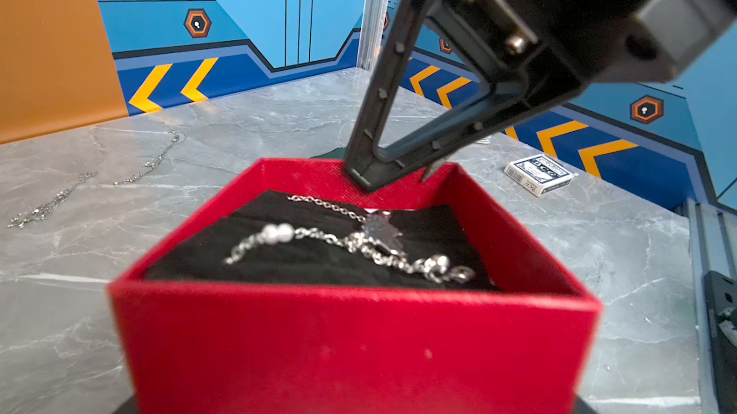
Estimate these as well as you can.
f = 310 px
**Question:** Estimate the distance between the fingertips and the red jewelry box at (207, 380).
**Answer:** 50 millimeters

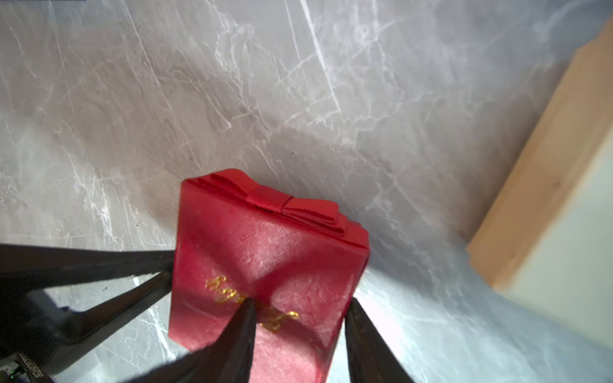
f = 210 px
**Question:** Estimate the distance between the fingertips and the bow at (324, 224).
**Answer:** 40 millimeters

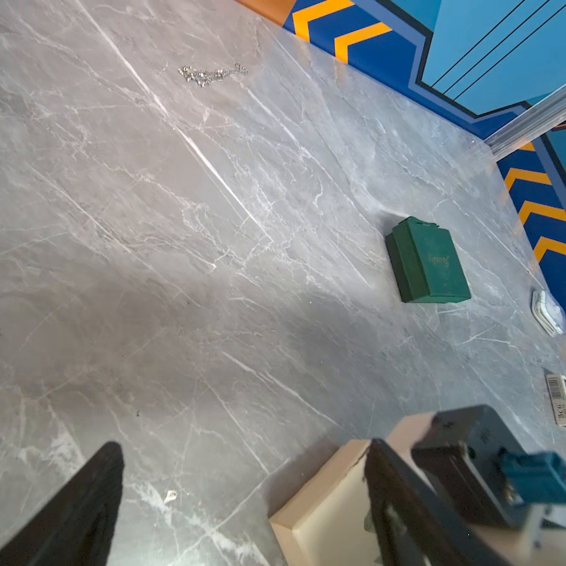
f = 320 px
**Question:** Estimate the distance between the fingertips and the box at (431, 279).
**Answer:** 325 millimeters

